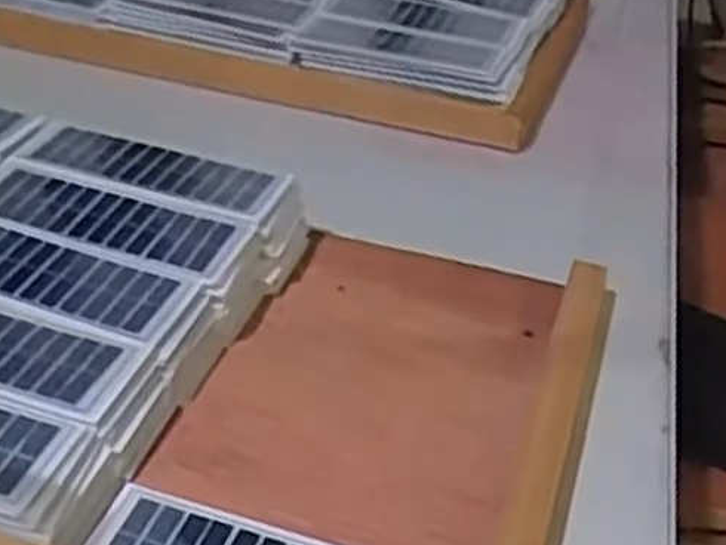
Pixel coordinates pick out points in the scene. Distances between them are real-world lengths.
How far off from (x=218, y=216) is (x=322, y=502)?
16.9 centimetres

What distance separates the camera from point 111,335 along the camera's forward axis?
1.541 feet

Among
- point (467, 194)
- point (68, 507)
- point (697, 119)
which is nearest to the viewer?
point (68, 507)

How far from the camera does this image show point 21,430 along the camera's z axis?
41.7 cm

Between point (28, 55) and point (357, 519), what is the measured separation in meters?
0.536

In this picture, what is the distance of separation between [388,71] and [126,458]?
39.9 cm

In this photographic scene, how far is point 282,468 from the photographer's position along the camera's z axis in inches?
18.12

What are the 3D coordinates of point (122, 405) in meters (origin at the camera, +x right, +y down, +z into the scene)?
(-0.100, 0.055, 0.447)

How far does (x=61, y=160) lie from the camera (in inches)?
22.65

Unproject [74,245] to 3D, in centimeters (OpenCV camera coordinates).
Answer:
(-13.7, -1.3, 51.7)

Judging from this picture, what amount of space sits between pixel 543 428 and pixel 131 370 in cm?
18.3

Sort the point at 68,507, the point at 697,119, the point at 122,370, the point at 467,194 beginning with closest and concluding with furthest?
the point at 68,507 → the point at 122,370 → the point at 467,194 → the point at 697,119

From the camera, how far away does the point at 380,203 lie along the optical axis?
79.0 cm

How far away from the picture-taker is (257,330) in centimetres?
54.5

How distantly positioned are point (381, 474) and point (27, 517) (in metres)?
0.149

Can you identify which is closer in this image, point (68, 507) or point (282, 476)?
point (68, 507)

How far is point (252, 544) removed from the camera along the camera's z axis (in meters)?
0.416

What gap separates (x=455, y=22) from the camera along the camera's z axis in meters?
0.821

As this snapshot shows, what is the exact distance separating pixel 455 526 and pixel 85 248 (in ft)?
0.717

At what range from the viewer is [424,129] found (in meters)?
0.754

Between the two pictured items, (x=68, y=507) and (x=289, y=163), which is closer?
(x=68, y=507)

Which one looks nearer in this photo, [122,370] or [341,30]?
[122,370]

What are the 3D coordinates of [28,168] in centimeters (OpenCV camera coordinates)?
(-17.3, -5.4, 56.5)
